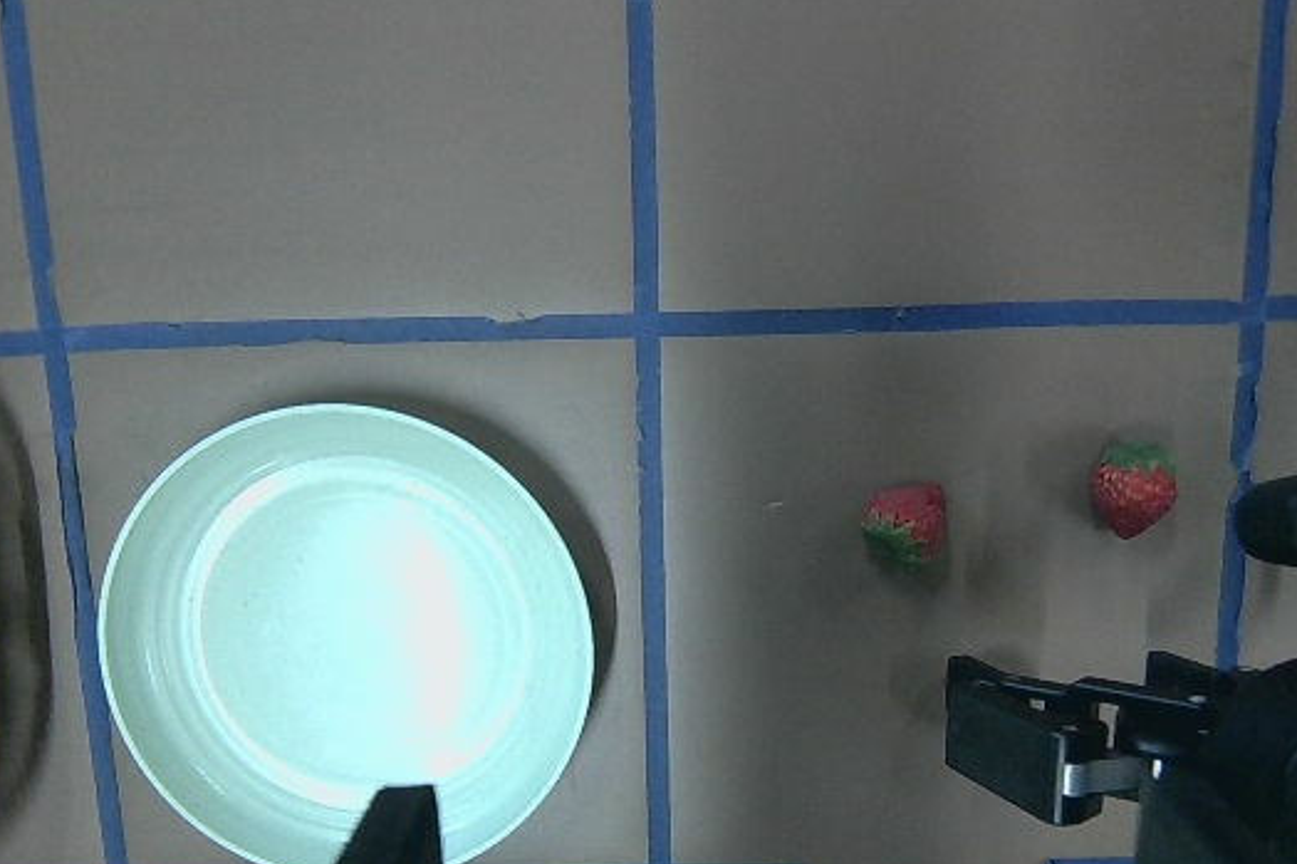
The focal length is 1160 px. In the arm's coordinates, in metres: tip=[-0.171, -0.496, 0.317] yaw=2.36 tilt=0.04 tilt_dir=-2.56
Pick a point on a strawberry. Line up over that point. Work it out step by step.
Strawberry: pixel (1132, 479)
Going straight down, the gripper lands at: (743, 501)
Gap right in the image ≈ 0.147 m
Gap up in the image ≈ 0.011 m
Image right, in the arm's axes = (cos(yaw), sin(yaw)) = (cos(2.36), sin(2.36)) = (-0.710, 0.704)
Image up, in the arm's axes = (-sin(yaw), cos(yaw)) = (-0.704, -0.710)
Move = gap right * image right + gap up * image up = 0.147 * (-0.710, 0.704) + 0.011 * (-0.704, -0.710) = (-0.112, 0.096) m
Goal = tip + move = (-0.171, -0.496) + (-0.112, 0.096) = (-0.283, -0.400) m
Distance to move = sqrt((-0.112)^2 + 0.096^2) = 0.148 m
Lined up before the move (within 0.02 m)? 0.148 >= 0.02, so no
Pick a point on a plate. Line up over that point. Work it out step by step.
Plate: pixel (345, 612)
Going straight down, the gripper lands at: (743, 501)
Gap right in the image ≈ -0.164 m
Gap up in the image ≈ -0.044 m
Image right, in the arm's axes = (cos(yaw), sin(yaw)) = (cos(2.36), sin(2.36)) = (-0.710, 0.704)
Image up, in the arm's axes = (-sin(yaw), cos(yaw)) = (-0.704, -0.710)
Move = gap right * image right + gap up * image up = -0.164 * (-0.710, 0.704) + (-0.044) * (-0.704, -0.710) = (0.147, -0.084) m
Goal = tip + move = (-0.171, -0.496) + (0.147, -0.084) = (-0.024, -0.580) m
Distance to move = sqrt(0.147^2 + (-0.084)^2) = 0.169 m
Lined up before the move (within 0.02 m)? 0.169 >= 0.02, so no
